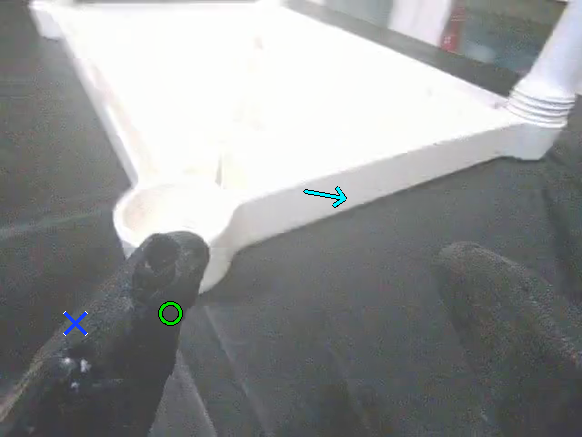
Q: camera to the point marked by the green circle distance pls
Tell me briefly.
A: Depth: 7.5 cm.
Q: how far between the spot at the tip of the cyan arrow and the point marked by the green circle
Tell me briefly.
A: It's about 18.3 cm.
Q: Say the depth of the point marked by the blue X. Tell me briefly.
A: Close to 6.3 cm.
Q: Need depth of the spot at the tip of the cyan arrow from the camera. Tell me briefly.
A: About 24.4 cm.
